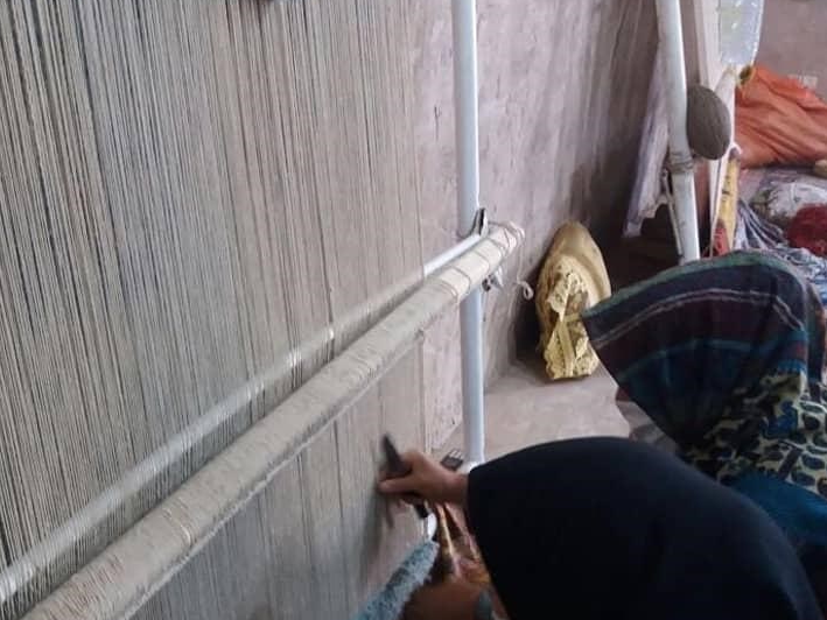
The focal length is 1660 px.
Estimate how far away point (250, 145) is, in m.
2.63
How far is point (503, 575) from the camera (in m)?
2.84
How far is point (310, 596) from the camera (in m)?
3.05
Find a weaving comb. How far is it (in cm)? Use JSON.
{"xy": [399, 471], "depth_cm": 326.8}
